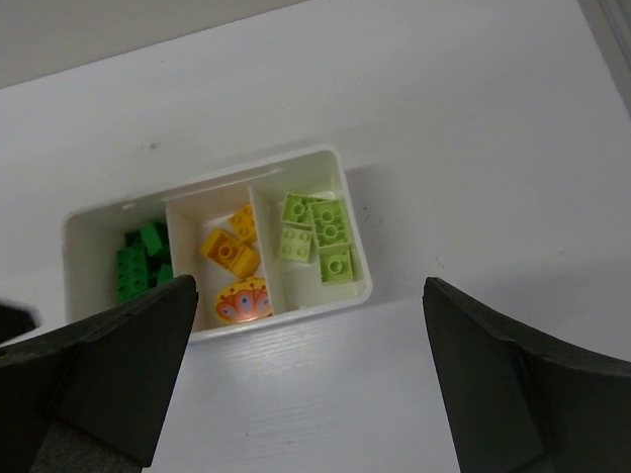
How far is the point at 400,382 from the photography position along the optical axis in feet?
1.257

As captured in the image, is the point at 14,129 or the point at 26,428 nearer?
the point at 26,428

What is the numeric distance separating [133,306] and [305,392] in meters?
0.318

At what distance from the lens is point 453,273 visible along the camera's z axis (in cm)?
39.8

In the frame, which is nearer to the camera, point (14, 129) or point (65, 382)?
point (65, 382)

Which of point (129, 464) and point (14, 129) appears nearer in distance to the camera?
point (129, 464)

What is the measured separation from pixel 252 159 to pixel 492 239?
0.908 feet

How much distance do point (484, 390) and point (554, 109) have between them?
0.430 m

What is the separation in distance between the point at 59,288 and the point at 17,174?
0.168m

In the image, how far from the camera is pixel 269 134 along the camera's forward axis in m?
0.464

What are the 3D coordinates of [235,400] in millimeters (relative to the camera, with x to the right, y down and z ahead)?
(-81, 167, 403)

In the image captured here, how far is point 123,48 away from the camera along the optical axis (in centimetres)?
50.8

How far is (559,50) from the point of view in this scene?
1.423 feet

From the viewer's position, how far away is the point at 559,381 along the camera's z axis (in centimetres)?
6.3

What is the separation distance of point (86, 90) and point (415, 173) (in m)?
0.435

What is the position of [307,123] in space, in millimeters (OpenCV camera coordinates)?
(-9, -131, 460)

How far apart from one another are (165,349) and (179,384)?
330 mm

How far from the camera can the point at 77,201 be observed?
1.586ft

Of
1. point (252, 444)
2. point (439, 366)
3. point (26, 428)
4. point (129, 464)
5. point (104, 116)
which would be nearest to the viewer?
point (26, 428)

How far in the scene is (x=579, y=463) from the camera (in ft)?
0.203

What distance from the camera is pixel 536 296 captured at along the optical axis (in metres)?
0.381

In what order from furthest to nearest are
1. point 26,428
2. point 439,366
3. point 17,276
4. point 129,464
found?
point 17,276 → point 439,366 → point 129,464 → point 26,428

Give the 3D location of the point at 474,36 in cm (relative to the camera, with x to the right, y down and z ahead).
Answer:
(18.5, -23.2, 45.3)
